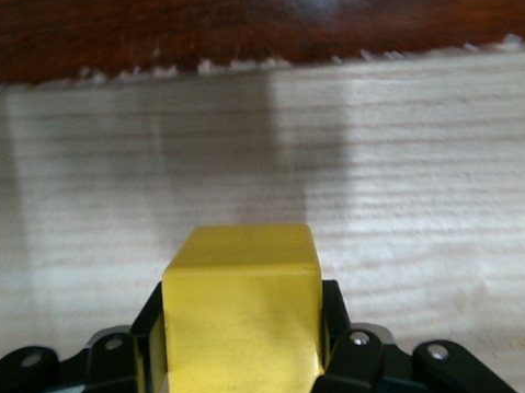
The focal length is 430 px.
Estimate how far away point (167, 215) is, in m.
0.19
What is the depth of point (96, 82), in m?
0.16
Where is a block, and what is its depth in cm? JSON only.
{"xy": [242, 284], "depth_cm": 13.5}
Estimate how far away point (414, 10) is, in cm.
15.6
